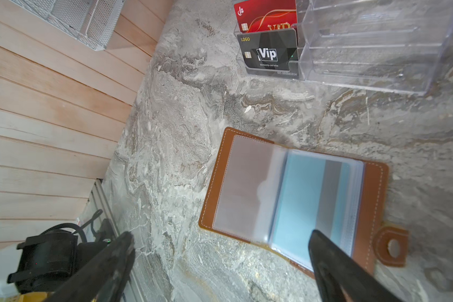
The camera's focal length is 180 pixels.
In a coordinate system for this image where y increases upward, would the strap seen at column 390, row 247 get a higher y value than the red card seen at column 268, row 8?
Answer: no
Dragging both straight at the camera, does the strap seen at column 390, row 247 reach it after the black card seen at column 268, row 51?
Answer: no
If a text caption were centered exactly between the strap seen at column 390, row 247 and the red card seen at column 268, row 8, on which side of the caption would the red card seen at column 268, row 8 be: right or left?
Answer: left
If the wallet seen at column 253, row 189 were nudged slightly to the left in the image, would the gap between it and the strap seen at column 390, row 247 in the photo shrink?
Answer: no
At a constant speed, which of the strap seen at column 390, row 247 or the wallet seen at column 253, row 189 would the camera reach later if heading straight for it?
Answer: the wallet
